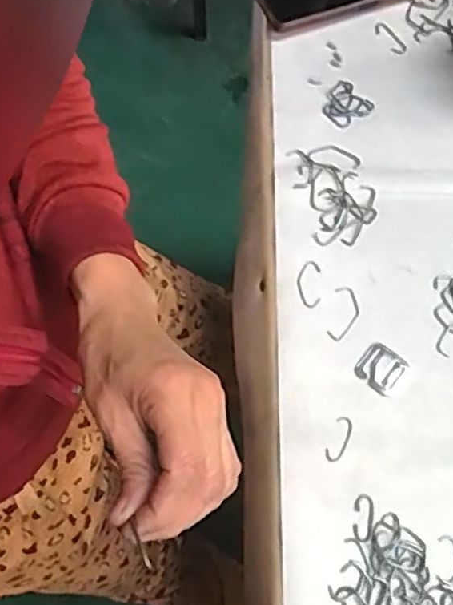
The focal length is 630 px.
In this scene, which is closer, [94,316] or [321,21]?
[94,316]

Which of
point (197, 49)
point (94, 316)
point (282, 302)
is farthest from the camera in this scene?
point (197, 49)

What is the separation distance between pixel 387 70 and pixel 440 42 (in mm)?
58

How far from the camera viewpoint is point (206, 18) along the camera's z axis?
1.531 meters

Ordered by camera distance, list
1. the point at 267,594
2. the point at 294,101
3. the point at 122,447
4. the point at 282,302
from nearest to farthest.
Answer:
the point at 122,447, the point at 267,594, the point at 282,302, the point at 294,101

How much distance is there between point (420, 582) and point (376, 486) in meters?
0.067

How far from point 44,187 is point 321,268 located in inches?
8.72

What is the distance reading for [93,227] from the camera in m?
0.363

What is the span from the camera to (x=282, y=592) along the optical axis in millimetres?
420

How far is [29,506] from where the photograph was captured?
492 millimetres

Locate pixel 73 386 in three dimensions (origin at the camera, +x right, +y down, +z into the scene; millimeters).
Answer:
(-124, 68, 514)

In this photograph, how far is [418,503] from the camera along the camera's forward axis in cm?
43.5

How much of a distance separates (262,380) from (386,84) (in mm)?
287

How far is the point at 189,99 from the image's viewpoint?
152.1 cm

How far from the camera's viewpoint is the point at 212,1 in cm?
152.7

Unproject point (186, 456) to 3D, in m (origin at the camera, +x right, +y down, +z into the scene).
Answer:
(-0.018, 0.069, 0.282)

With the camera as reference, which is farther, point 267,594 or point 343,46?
point 343,46

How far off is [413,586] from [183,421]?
0.770 ft

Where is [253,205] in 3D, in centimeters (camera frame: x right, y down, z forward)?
(2.2, -8.0, 52.4)

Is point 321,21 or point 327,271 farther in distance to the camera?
point 321,21

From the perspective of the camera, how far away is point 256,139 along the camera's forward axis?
54.6 cm

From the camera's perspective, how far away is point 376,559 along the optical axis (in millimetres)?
422

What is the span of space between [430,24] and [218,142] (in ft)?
3.048
